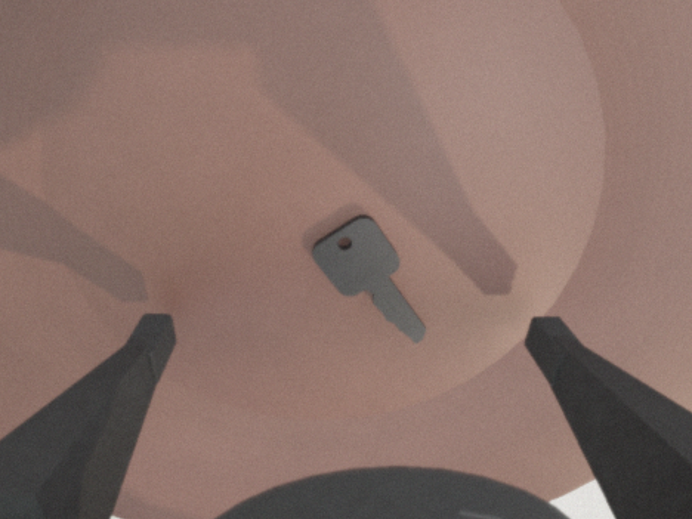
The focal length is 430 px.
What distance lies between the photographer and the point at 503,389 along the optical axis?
146mm

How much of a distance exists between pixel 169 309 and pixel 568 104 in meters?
0.12

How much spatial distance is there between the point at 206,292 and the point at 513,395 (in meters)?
0.10

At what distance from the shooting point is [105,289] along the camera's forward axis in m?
0.12

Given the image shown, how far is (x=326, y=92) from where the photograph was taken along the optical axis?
100 mm

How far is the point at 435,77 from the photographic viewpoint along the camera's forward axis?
10.1 cm

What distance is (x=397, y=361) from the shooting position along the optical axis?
0.14 meters

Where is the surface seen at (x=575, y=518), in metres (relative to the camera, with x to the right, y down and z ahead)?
(0.101, 0.115, 0.197)

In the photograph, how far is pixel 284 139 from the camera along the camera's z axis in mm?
104

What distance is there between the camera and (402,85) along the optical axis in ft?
0.33

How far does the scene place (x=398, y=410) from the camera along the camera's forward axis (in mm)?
152

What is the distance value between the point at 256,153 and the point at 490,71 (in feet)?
0.19

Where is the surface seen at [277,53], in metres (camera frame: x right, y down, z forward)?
(-0.016, -0.046, 0.095)

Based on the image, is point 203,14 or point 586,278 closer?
point 203,14

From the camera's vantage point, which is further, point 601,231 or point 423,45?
point 601,231

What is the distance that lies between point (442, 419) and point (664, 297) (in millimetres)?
76
